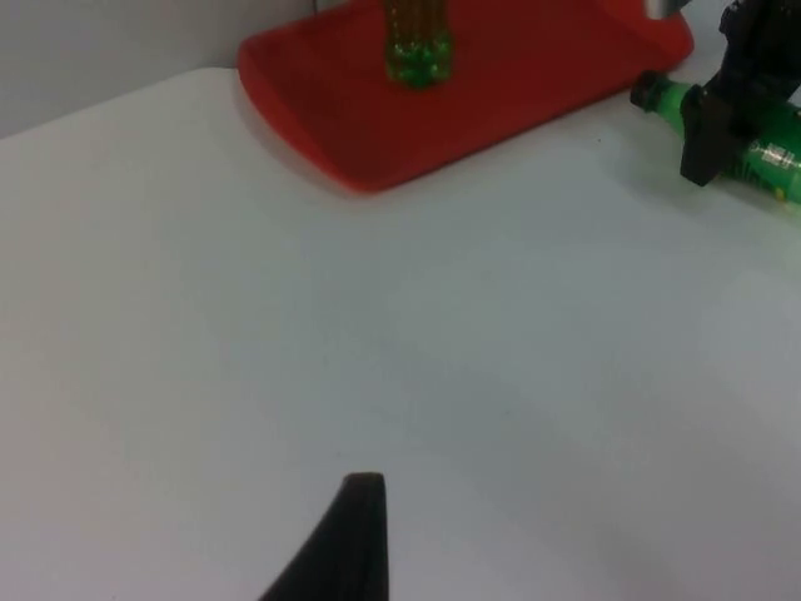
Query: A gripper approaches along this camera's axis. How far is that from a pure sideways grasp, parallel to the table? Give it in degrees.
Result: 49
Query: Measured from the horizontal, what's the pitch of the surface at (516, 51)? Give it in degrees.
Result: 0
